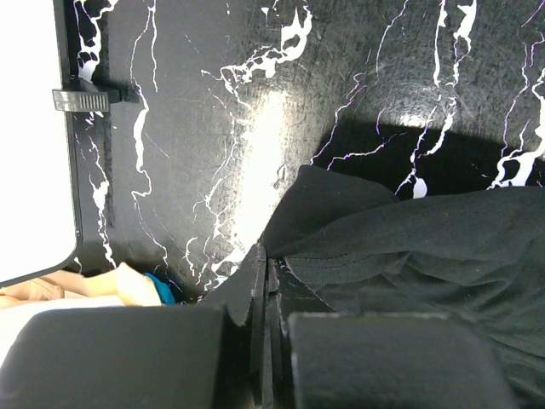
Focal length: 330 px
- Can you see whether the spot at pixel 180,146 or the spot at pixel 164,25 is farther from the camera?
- The spot at pixel 180,146
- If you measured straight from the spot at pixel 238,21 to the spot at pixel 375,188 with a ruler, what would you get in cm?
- 13.2 cm
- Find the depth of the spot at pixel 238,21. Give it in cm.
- 19.5 cm
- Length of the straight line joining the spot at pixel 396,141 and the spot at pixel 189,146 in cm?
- 14.0 cm
